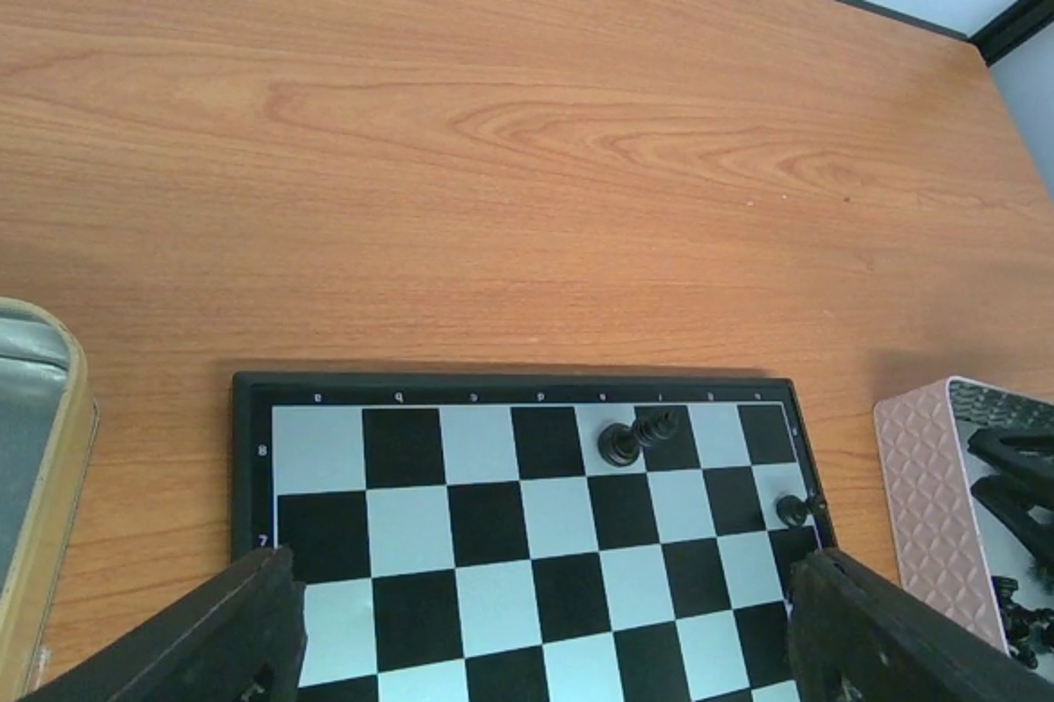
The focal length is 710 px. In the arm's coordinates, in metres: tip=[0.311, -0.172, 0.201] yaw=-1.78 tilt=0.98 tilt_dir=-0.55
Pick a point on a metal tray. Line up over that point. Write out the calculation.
Metal tray: at (29, 398)
Where the gripper would land: (318, 653)
Gap right in the image ≈ -0.105 m
Gap up in the image ≈ 0.078 m
Image right, in the arm's axes = (cos(yaw), sin(yaw)) = (cos(-1.78), sin(-1.78)) = (-0.208, -0.978)
Image up, in the arm's axes = (-sin(yaw), cos(yaw)) = (0.978, -0.208)
Move = gap right * image right + gap up * image up = -0.105 * (-0.208, -0.978) + 0.078 * (0.978, -0.208) = (0.098, 0.086) m
Target = tip + move = (0.311, -0.172) + (0.098, 0.086) = (0.409, -0.086) m
Distance to move = sqrt(0.098^2 + 0.086^2) = 0.130 m
Already lined up (within 0.02 m)? 0.130 >= 0.02, so no
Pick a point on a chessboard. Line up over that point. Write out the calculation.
Chessboard: at (527, 602)
Where the gripper would land: (318, 653)
Gap right in the image ≈ 0.075 m
Gap up in the image ≈ 0.021 m
Image right, in the arm's axes = (cos(yaw), sin(yaw)) = (cos(-1.78), sin(-1.78)) = (-0.208, -0.978)
Image up, in the arm's axes = (-sin(yaw), cos(yaw)) = (0.978, -0.208)
Move = gap right * image right + gap up * image up = 0.075 * (-0.208, -0.978) + 0.021 * (0.978, -0.208) = (0.005, -0.078) m
Target = tip + move = (0.311, -0.172) + (0.005, -0.078) = (0.316, -0.250) m
Distance to move = sqrt(0.005^2 + (-0.078)^2) = 0.078 m
Already lined up (within 0.02 m)? 0.078 >= 0.02, so no
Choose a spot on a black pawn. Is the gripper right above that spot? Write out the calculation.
Black pawn: at (622, 443)
Where the gripper would land: (318, 653)
Gap right in the image ≈ 0.114 m
Gap up in the image ≈ 0.087 m
Image right, in the arm's axes = (cos(yaw), sin(yaw)) = (cos(-1.78), sin(-1.78)) = (-0.208, -0.978)
Image up, in the arm's axes = (-sin(yaw), cos(yaw)) = (0.978, -0.208)
Move = gap right * image right + gap up * image up = 0.114 * (-0.208, -0.978) + 0.087 * (0.978, -0.208) = (0.061, -0.130) m
Target = tip + move = (0.311, -0.172) + (0.061, -0.130) = (0.372, -0.302) m
Distance to move = sqrt(0.061^2 + (-0.130)^2) = 0.144 m
Lined up (within 0.02 m)? 0.144 >= 0.02, so no
